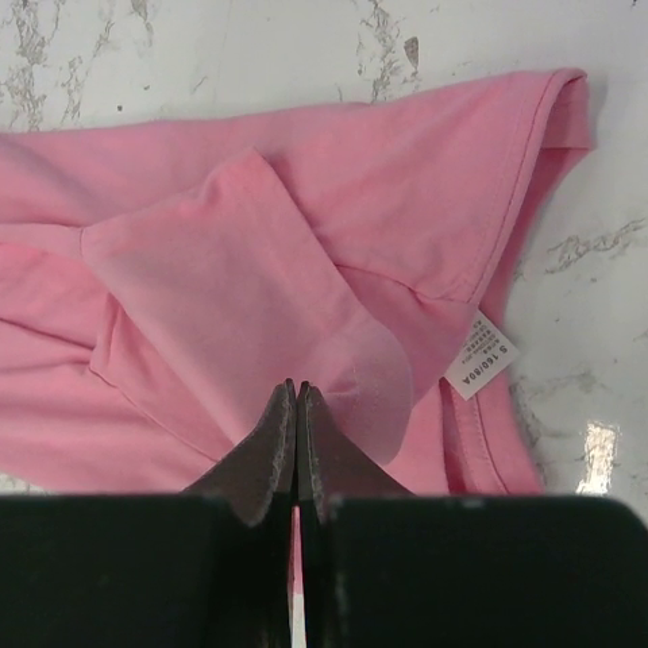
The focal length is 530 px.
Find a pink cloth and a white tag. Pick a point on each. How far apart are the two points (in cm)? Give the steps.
Pink cloth: pixel (81, 230), depth ≈ 31.6 cm
White tag: pixel (486, 354), depth ≈ 22.8 cm
Gap in the image plane ≈ 22.4 cm
Depth gap = 31.6 − 22.8 = 8.8 cm
Total distance = √(gap in the image plane² + depth gap²) = √(22.4² + 8.8²) = 24.1 cm
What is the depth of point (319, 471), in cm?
8.7
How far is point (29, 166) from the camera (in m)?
0.344
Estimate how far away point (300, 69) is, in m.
0.278
